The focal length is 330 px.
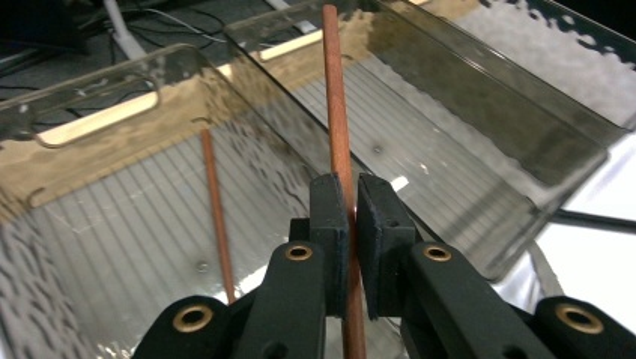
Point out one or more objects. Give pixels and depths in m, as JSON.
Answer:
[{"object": "reddish-brown chopstick", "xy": [337, 113], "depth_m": 0.121}]

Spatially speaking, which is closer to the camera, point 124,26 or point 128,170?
point 128,170

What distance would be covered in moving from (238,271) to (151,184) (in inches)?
4.05

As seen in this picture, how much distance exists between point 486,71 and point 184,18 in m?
1.61

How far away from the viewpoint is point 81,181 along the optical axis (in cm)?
25.4

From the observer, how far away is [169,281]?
0.22 m

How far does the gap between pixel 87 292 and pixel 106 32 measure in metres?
1.57

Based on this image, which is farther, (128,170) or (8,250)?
(128,170)

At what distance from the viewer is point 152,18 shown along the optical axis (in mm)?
1499

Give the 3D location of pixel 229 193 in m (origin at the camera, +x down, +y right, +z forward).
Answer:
(0.011, -0.071, 0.262)

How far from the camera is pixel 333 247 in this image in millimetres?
77

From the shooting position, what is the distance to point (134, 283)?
216mm

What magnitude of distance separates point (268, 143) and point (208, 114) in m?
0.10

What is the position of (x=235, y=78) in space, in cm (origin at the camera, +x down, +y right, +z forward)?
(-8.8, -7.2, 28.6)

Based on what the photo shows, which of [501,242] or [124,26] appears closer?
[501,242]

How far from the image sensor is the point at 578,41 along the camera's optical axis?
1.141ft

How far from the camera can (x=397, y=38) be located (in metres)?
0.33

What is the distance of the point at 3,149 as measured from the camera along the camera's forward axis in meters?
0.21
